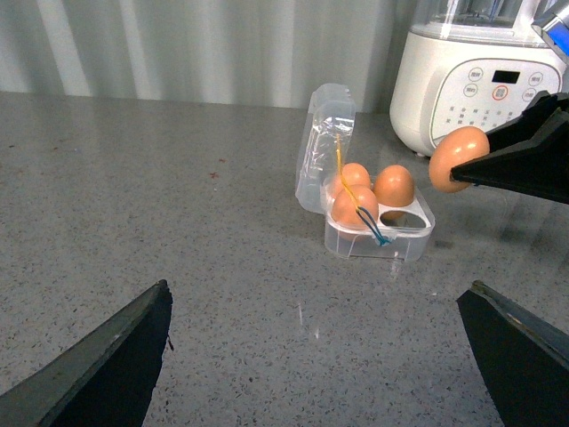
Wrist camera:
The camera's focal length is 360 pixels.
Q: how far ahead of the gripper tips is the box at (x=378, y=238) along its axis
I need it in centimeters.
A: Roughly 17.9 cm.
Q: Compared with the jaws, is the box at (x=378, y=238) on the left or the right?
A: Right!
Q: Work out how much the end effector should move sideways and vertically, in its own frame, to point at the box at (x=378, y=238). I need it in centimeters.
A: Right by 7.3 cm, down by 9.9 cm.
